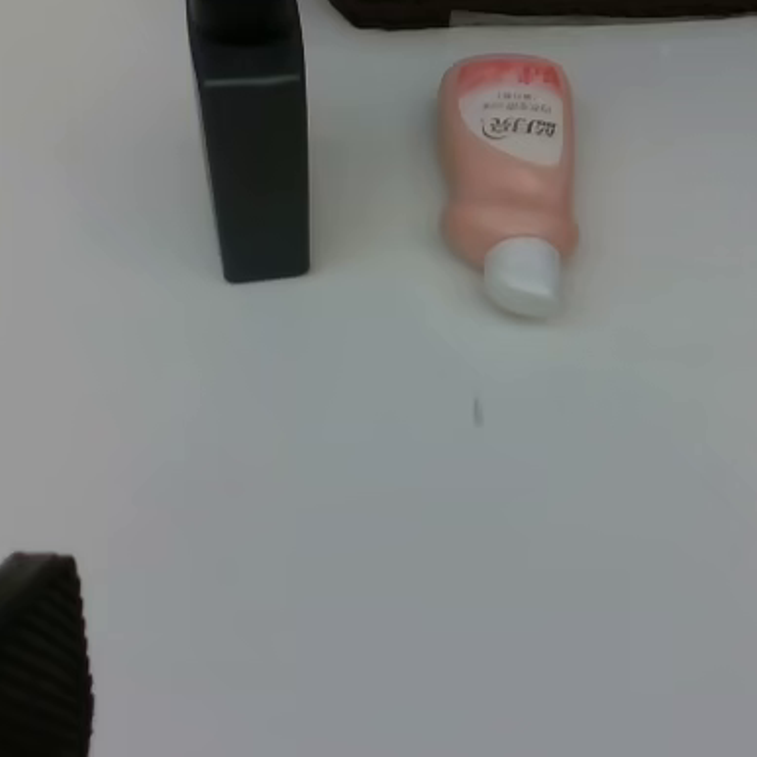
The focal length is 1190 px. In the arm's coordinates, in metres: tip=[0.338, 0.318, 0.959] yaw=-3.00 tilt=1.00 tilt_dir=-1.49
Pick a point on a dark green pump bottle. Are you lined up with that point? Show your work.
Dark green pump bottle: at (250, 110)
Where the gripper would land if lowered vertically: below the picture
Error right in the picture ≈ -0.044 m
Error up in the picture ≈ 0.214 m
Picture right, in the arm's axes = (cos(yaw), sin(yaw)) = (cos(-3.00), sin(-3.00)) = (-0.990, -0.141)
Picture up, in the arm's axes = (-sin(yaw), cos(yaw)) = (0.141, -0.990)
Move = error right * picture right + error up * picture up = -0.044 * (-0.990, -0.141) + 0.214 * (0.141, -0.990) = (0.074, -0.206) m
New position = tip + move = (0.338, 0.318) + (0.074, -0.206) = (0.412, 0.112) m
Distance to move = sqrt(0.074^2 + (-0.206)^2) = 0.219 m
Lined up (within 0.02 m)? 0.219 >= 0.02, so no
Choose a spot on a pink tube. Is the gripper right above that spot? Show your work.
Pink tube: at (510, 177)
Where the gripper would land if lowered vertically: below the picture
Error right in the picture ≈ 0.049 m
Error up in the picture ≈ 0.243 m
Picture right, in the arm's axes = (cos(yaw), sin(yaw)) = (cos(-3.00), sin(-3.00)) = (-0.990, -0.141)
Picture up, in the arm's axes = (-sin(yaw), cos(yaw)) = (0.141, -0.990)
Move = error right * picture right + error up * picture up = 0.049 * (-0.990, -0.141) + 0.243 * (0.141, -0.990) = (-0.014, -0.247) m
New position = tip + move = (0.338, 0.318) + (-0.014, -0.247) = (0.324, 0.071) m
Distance to move = sqrt((-0.014)^2 + (-0.247)^2) = 0.247 m
Lined up (within 0.02 m)? 0.247 >= 0.02, so no
